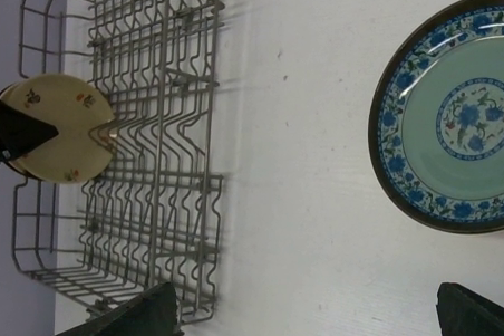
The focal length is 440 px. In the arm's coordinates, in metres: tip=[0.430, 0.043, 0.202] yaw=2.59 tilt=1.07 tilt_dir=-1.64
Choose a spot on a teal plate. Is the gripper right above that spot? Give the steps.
Teal plate: at (491, 115)
Spot straight below the gripper: (498, 266)
Offset right in the picture ~ 0.011 m
Offset up in the picture ~ 0.097 m
Picture right, in the arm's axes = (cos(yaw), sin(yaw)) = (cos(2.59), sin(2.59)) = (-0.852, 0.524)
Picture up, in the arm's axes = (-sin(yaw), cos(yaw)) = (-0.524, -0.852)
Move = offset right * picture right + offset up * picture up = 0.011 * (-0.852, 0.524) + 0.097 * (-0.524, -0.852) = (-0.060, -0.077) m
Goal = tip + move = (0.430, 0.043) + (-0.060, -0.077) = (0.370, -0.034) m
Length of the move = sqrt((-0.060)**2 + (-0.077)**2) = 0.098 m
Lined up (within 0.02 m)? 0.098 >= 0.02, so no
